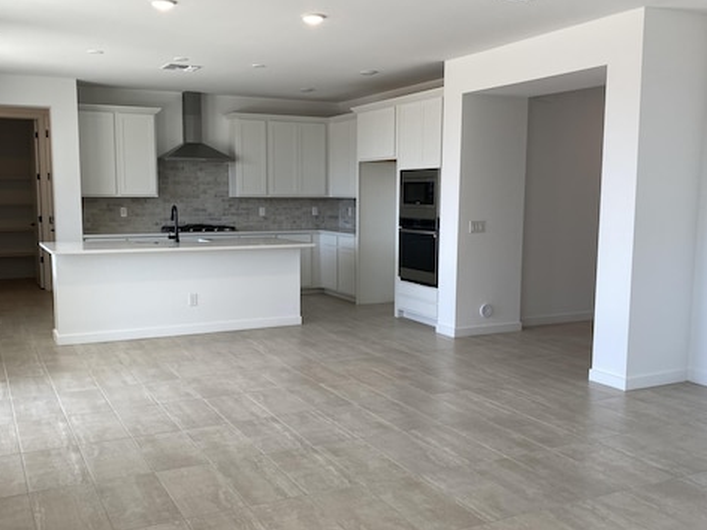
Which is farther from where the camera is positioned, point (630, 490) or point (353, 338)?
point (353, 338)

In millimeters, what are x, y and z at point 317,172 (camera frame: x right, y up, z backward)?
(-486, 1243, -9440)

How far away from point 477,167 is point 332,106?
3970 mm

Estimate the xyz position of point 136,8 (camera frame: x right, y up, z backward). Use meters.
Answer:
(-1.45, 1.72, -4.67)

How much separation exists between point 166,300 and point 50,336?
1131 mm

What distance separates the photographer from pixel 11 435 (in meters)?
3.85

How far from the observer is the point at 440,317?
22.8 ft

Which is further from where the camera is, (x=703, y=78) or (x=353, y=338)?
(x=353, y=338)

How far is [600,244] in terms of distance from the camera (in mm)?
5202

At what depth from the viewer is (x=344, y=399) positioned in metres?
4.64

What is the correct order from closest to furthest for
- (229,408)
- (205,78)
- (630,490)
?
1. (630,490)
2. (229,408)
3. (205,78)

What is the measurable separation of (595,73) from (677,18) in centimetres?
66

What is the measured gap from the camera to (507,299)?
22.9 ft

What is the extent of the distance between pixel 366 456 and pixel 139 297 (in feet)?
11.6

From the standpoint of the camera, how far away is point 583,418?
4.34 meters

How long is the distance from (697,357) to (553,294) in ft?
7.34

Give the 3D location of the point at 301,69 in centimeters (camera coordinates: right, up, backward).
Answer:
(-53, 197, -709)

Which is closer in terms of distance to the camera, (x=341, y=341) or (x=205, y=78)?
(x=341, y=341)

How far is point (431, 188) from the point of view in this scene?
700cm

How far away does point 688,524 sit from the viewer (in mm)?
2951

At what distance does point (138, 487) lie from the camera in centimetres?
319

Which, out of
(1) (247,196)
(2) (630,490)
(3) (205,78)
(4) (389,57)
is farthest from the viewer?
(1) (247,196)

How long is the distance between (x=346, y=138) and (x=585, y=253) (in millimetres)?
3347
